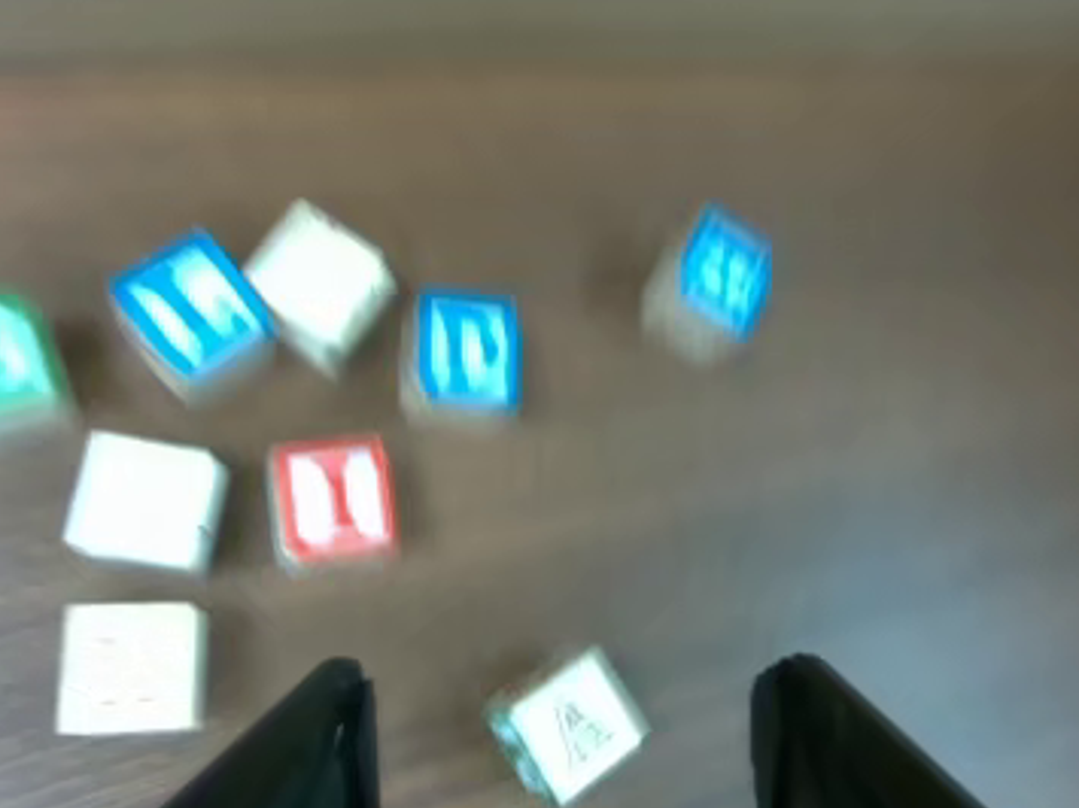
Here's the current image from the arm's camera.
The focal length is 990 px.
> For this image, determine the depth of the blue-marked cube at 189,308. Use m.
0.273 m.
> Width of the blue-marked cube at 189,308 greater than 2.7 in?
Nope.
